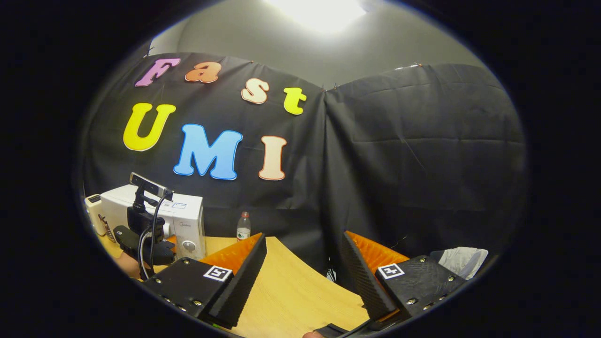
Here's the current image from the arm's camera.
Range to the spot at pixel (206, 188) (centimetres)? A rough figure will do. 67 centimetres
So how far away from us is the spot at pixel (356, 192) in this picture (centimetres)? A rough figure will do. 80 centimetres
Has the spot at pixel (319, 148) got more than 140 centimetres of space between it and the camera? no
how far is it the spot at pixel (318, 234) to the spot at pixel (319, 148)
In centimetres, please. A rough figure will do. 67 centimetres
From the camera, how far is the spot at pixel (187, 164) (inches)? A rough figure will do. 24 inches
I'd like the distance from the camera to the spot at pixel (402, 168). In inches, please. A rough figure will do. 24 inches
